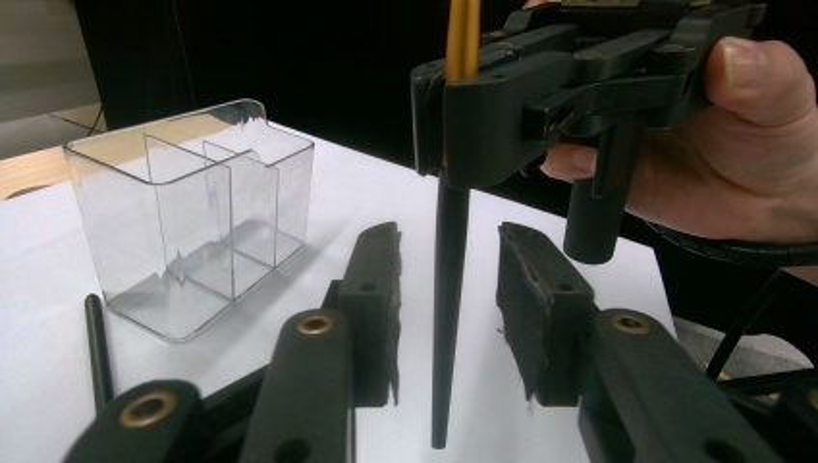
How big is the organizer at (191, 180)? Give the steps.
Real size ≈ 12.6 cm
Edges: (92, 250), (306, 195)
Apparent size = √((306 - 92)² + (250 - 195)²) = 221 px
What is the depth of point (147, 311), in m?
0.227
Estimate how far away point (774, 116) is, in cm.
13.9
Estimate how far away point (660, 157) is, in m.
0.189
